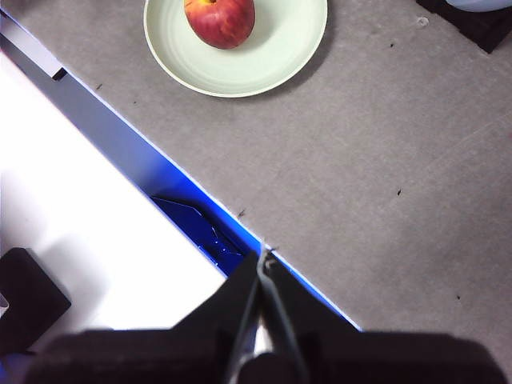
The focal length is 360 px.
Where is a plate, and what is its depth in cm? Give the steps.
Location: (285, 38)
Opposite edges: (150, 48), (316, 48)
Apparent size = 316 − 150 = 166 px
Actual size ≈ 17.6 cm
Distance = focal length × actual size / apparent size = 360 × 17.6 / 166 = 38.2 cm
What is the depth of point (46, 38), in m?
0.424
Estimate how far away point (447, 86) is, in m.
0.387
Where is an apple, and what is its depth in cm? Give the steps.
Location: (222, 23)
Opposite edges: (190, 24), (254, 24)
Apparent size = 254 − 190 = 64 px
Actual size ≈ 6.5 cm
Distance = focal length × actual size / apparent size = 360 × 6.5 / 64 = 36.6 cm
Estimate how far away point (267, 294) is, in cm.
10.5
